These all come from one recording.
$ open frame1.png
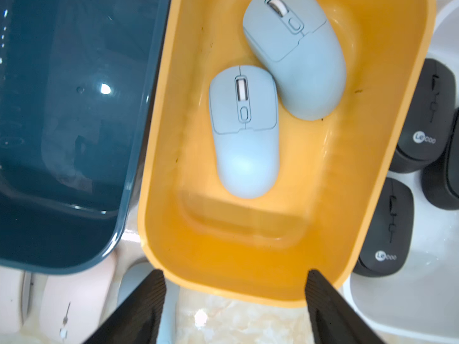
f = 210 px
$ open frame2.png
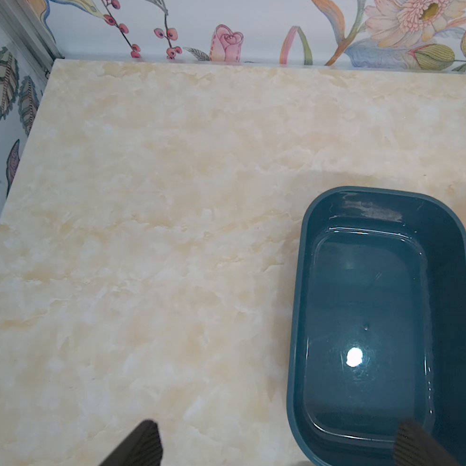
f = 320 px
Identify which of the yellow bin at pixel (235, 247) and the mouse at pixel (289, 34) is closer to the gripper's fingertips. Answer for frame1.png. The yellow bin.
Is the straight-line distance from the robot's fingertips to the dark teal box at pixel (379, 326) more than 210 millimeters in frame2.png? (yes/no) Yes.
